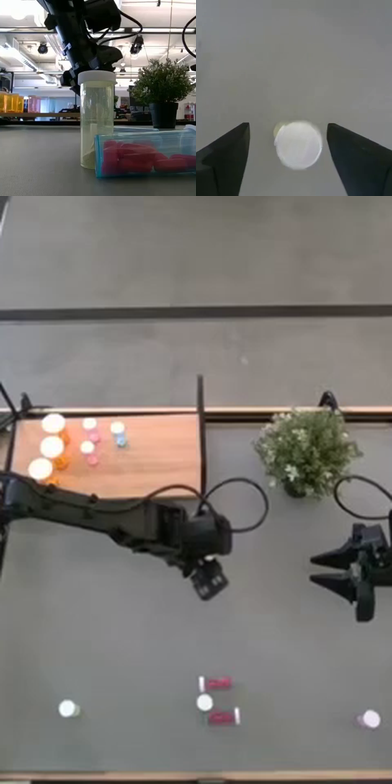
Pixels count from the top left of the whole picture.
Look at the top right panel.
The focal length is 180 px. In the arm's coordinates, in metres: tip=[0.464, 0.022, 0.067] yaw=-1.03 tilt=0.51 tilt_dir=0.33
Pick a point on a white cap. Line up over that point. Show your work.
White cap: at (298, 144)
Where the gripper would land: (289, 130)
Error right in the image ≈ 0.003 m
Error up in the image ≈ -0.008 m
Image right, in the arm's axes = (cos(yaw), sin(yaw)) = (cos(-1.03), sin(-1.03)) = (0.515, -0.857)
Image up, in the arm's axes = (-sin(yaw), cos(yaw)) = (0.857, 0.515)
Move = error right × image right + error up × image up = 0.003 × (0.515, -0.857) + (-0.008) × (0.857, 0.515) = (-0.005, -0.007) m
Target = tip + move = (0.464, 0.022) + (-0.005, -0.007) = (0.459, 0.015) m
Length of the move = √((-0.005)² + (-0.007)²) = 0.009 m
Already lined up (within 0.02 m)? 0.009 < 0.02, so yes
